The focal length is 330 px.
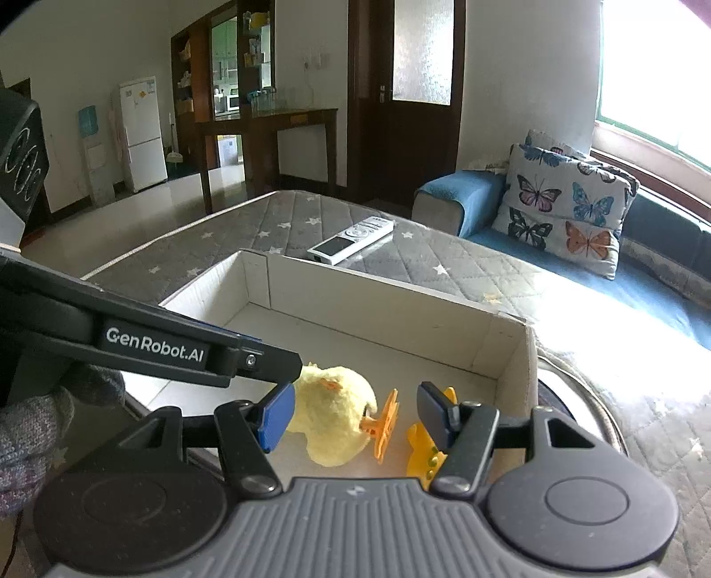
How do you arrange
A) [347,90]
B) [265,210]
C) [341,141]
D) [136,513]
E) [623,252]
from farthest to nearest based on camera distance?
[341,141] → [347,90] → [623,252] → [265,210] → [136,513]

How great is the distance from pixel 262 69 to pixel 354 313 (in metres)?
3.365

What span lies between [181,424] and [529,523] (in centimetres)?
8.3

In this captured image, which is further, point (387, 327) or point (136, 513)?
point (387, 327)

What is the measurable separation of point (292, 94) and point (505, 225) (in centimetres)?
206.3

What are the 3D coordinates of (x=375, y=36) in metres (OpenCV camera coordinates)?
(0.148, -2.009, 1.845)

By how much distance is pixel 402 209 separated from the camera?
88.10 inches

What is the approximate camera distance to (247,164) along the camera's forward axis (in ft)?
9.742

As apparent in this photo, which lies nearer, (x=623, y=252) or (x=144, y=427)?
(x=144, y=427)

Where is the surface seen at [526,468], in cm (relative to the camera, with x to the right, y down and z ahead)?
(3.5, 3.3, 5.6)

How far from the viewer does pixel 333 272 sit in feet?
0.957

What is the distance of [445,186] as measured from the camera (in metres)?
1.185

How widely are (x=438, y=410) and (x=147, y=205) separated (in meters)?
3.829

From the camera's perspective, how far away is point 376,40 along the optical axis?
6.145 feet

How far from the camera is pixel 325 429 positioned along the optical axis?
0.640ft

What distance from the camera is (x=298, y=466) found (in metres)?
0.210

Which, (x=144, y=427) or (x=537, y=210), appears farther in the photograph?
(x=537, y=210)

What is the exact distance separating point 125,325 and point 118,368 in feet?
0.042

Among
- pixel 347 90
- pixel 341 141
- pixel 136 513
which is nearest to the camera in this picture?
pixel 136 513

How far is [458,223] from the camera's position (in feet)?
3.833

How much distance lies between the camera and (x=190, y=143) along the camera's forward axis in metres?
3.557

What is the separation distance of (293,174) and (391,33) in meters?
1.508

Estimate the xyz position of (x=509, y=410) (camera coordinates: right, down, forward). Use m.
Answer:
(0.110, 0.074, 0.211)
